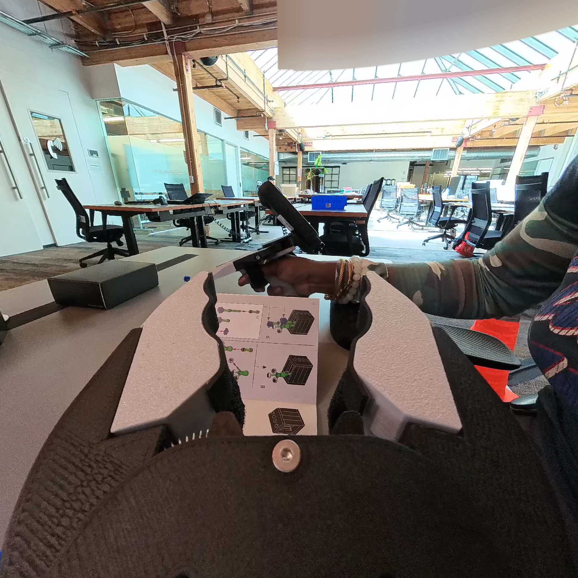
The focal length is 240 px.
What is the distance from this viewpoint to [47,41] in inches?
142.72

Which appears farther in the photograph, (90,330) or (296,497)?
(90,330)

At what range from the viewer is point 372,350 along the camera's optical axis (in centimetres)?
7.8

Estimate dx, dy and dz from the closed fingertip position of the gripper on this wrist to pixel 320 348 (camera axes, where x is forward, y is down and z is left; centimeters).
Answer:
(15.3, 8.2, -3.9)

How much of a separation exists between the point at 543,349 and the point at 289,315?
22.8 cm

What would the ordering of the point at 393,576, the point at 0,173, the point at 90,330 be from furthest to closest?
the point at 0,173, the point at 90,330, the point at 393,576

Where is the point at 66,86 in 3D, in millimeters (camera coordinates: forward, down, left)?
(3987, -3328, 3655)

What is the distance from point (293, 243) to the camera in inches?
14.11

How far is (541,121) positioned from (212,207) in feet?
21.872

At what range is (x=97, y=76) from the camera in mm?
4179

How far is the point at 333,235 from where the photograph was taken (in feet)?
7.379

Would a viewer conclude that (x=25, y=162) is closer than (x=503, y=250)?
No

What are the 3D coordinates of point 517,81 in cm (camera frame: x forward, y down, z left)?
(475.5, -406.4, -447.1)

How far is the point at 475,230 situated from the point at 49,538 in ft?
11.762

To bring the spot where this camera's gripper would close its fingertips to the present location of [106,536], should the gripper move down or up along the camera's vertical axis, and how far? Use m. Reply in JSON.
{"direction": "down", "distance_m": 0.050}

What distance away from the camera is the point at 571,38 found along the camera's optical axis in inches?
156.70

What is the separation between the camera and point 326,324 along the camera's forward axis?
0.351 m

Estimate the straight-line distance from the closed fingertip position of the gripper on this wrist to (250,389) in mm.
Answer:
132

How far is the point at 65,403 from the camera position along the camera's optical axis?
0.216m

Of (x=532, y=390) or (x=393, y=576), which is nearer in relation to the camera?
(x=393, y=576)

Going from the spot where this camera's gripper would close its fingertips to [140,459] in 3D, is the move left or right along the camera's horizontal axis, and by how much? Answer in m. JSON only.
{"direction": "left", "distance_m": 0.031}

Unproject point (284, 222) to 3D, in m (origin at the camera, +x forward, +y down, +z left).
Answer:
(0.365, -0.101, 0.007)

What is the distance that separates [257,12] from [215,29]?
654 mm

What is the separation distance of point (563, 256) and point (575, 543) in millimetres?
275

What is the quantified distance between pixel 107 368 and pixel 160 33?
5622mm

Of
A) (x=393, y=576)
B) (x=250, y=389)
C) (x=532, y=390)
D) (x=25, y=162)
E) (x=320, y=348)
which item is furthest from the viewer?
(x=25, y=162)

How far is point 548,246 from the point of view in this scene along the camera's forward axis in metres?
0.287
